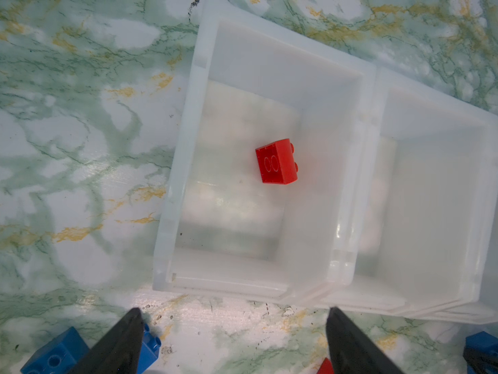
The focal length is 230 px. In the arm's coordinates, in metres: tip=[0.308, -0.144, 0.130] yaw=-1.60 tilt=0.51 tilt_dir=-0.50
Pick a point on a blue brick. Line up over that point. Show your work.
Blue brick: at (62, 352)
Spot straight below the gripper: (199, 248)
Offset right in the image ~ -0.104 m
Offset up in the image ~ -0.065 m
Image right, in the arm's axes = (cos(yaw), sin(yaw)) = (cos(-1.60), sin(-1.60)) = (-0.029, -1.000)
Image up, in the arm's axes = (-sin(yaw), cos(yaw)) = (1.000, -0.029)
Move = offset right * image right + offset up * image up = -0.104 * (-0.029, -1.000) + (-0.065) * (1.000, -0.029) = (-0.062, 0.106) m
Target = tip + move = (0.308, -0.144) + (-0.062, 0.106) = (0.246, -0.038) m
Length of the move = sqrt((-0.062)**2 + 0.106**2) = 0.123 m
Lined up already (within 0.02 m)? 0.123 >= 0.02, so no
